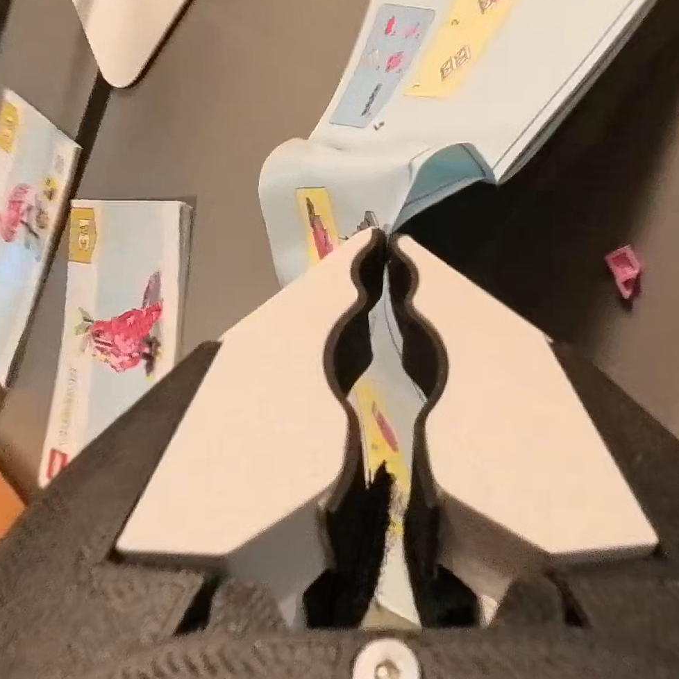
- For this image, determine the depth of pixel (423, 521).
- 0.214m.
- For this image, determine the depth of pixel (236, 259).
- 0.289m.
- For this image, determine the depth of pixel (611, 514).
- 0.067m.
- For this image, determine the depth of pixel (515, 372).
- 0.088m.
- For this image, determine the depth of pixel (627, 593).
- 0.060m.
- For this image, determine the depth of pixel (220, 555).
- 0.068m.
